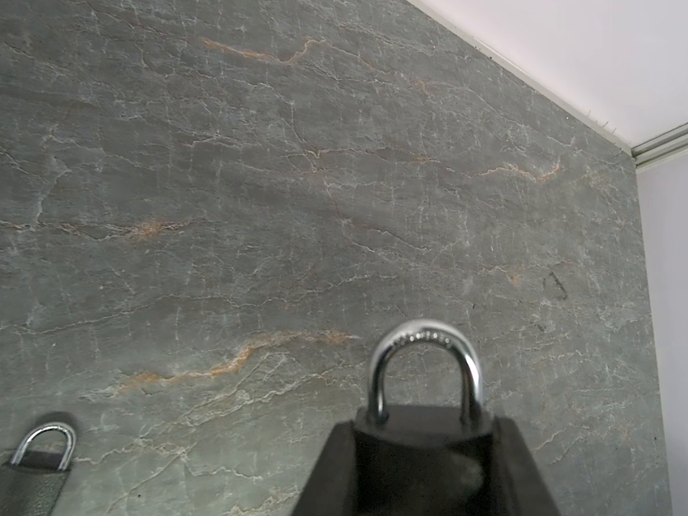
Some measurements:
Input: which is nearer, the spot at pixel column 453, row 460 or the spot at pixel column 30, row 277
Output: spot at pixel column 453, row 460
Input: which is nearer, the spot at pixel column 235, row 270 or the spot at pixel column 372, row 13
Output: spot at pixel column 235, row 270
Input: i need the depth for the spot at pixel column 146, row 215
(Unit: cm)
Output: 32.5
Input: How far is it from the spot at pixel column 132, row 121 over to the spot at pixel column 281, row 240 in cm?
Output: 14.1
